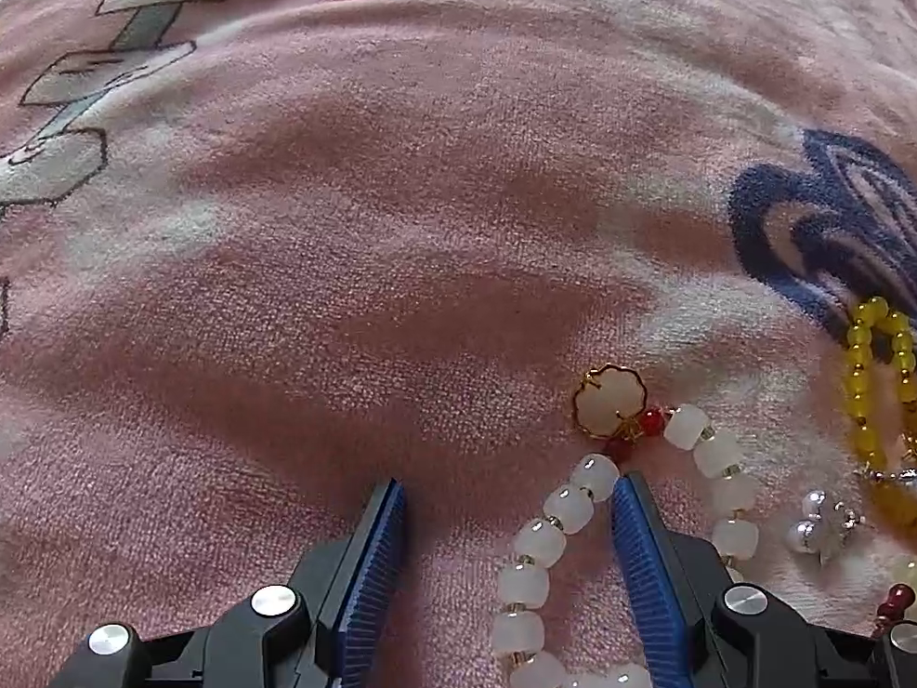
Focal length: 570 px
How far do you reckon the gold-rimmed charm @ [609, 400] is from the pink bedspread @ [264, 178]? about 4 inches
